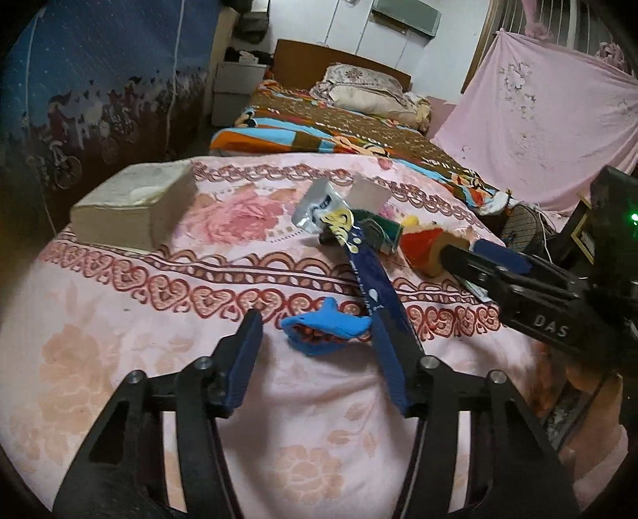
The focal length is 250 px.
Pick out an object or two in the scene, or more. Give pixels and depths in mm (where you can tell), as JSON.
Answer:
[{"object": "tissue box", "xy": [135, 204], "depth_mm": 140}, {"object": "small blue shark toy", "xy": [325, 327], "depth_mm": 110}, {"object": "silver foil packet", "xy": [319, 206], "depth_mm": 180}, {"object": "pink hanging sheet", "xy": [539, 119]}, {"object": "dark blue snack wrapper", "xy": [372, 287], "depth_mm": 126}]

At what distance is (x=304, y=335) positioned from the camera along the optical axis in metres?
0.121

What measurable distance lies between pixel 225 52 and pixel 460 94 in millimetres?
2032

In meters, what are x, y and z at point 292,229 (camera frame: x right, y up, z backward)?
(-0.017, 0.020, -0.196)

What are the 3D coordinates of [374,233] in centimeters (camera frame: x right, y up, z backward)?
(4.3, 1.5, -17.1)

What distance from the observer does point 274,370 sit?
0.112 meters

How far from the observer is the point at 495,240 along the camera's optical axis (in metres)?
0.294

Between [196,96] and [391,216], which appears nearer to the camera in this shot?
[391,216]

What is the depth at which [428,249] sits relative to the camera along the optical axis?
6.91 inches

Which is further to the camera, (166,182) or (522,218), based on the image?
(522,218)

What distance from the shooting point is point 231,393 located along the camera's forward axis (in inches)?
2.58

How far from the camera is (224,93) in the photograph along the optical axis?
5.306 feet

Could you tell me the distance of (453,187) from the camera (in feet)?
2.418

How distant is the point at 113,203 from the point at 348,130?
113.2 cm

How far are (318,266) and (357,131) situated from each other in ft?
3.730

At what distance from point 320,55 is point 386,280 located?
252.4 cm

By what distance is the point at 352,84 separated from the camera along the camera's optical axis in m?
1.678

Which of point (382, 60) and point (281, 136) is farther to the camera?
point (382, 60)
